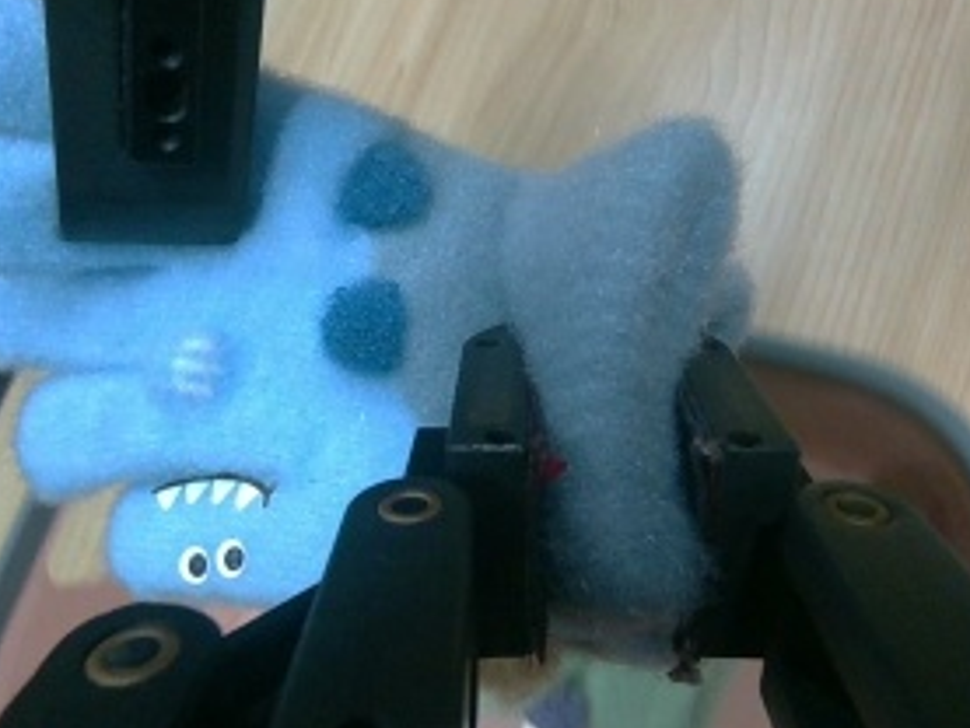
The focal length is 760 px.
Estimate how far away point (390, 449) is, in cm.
9.6
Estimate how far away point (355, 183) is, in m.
0.097
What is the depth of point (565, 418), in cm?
8.6
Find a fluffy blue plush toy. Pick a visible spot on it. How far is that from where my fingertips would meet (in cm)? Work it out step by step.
Where the fingertips would meet: pixel (583, 415), depth ≈ 11.4 cm
Fluffy blue plush toy: pixel (246, 362), depth ≈ 10.4 cm
Ahead = object depth - fingertip depth = 10.4 - 11.4 = -1.0 cm
Right of the fingertips ≈ -4.7 cm
Down from the fingertips ≈ -0.8 cm
Straight-line distance = sqrt(ahead^2 + right^2 + down^2) = sqrt((-1.0)^2 + (-4.7)^2 + (-0.8)^2) = 4.9 cm
